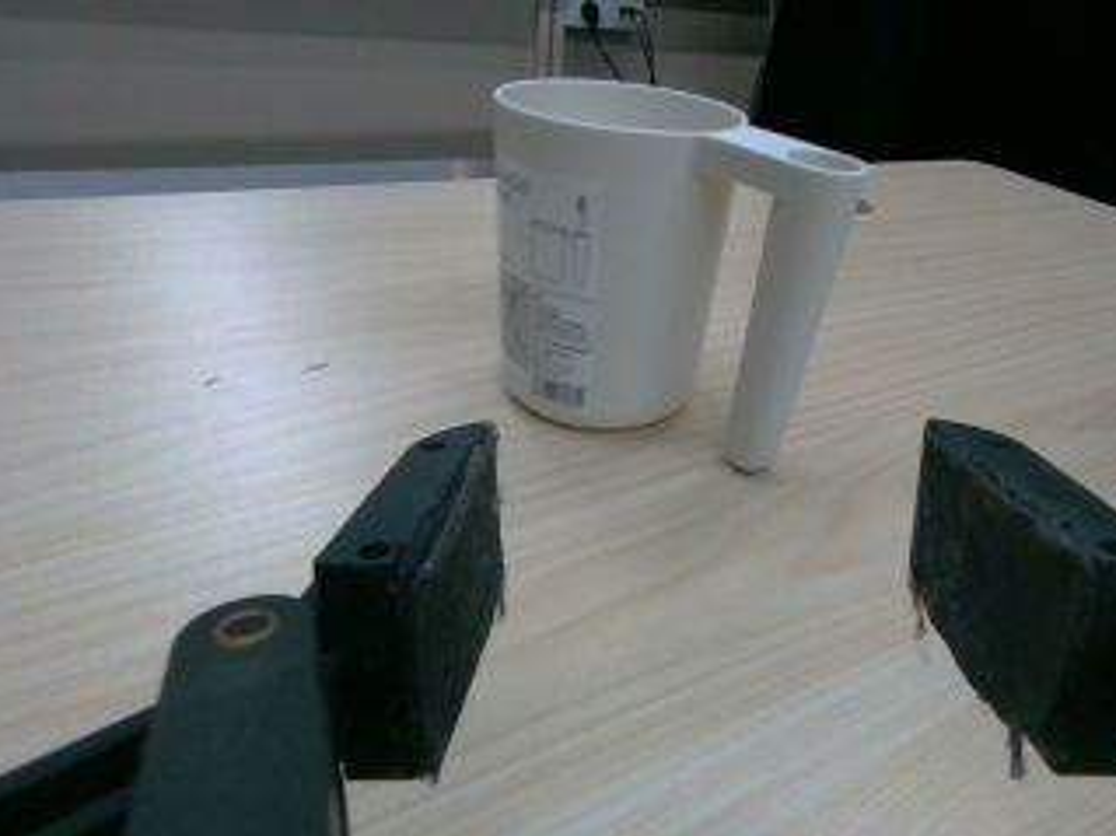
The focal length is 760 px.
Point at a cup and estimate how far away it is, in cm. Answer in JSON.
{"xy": [620, 155], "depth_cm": 19.9}
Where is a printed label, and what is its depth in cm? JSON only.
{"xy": [551, 211], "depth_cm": 21.1}
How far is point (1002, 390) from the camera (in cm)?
31.1
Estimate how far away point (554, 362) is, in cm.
23.7
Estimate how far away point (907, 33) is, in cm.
130.1
